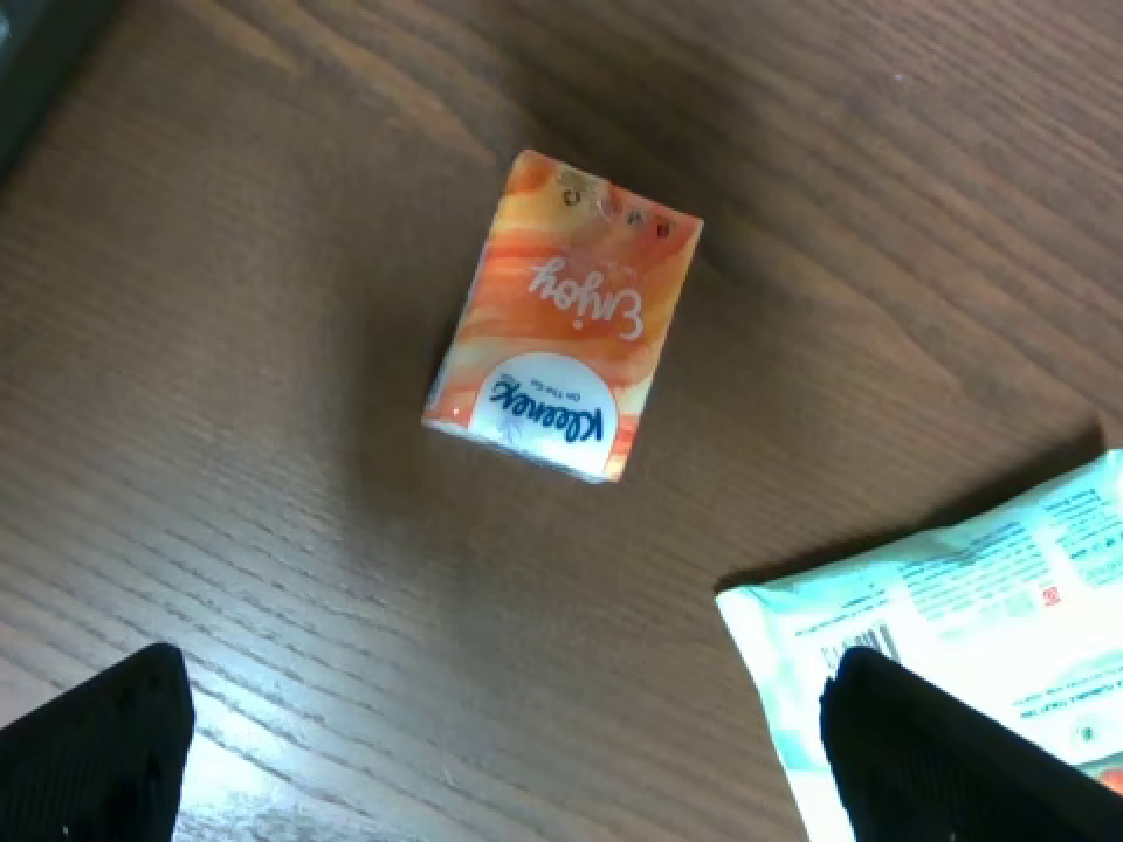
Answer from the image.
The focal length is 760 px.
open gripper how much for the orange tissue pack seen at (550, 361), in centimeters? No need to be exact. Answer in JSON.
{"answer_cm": 5}

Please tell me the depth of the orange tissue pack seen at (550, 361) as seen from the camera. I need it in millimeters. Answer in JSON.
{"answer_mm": 191}

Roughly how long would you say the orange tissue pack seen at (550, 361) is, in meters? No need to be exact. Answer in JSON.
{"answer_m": 0.07}

